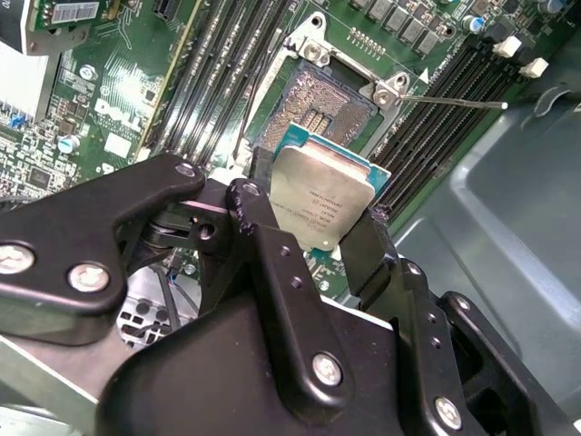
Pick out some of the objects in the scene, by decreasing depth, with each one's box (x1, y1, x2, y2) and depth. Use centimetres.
metal CPU socket: [256, 64, 378, 151], 20.0 cm
green motherboard: [0, 0, 575, 231], 19.3 cm

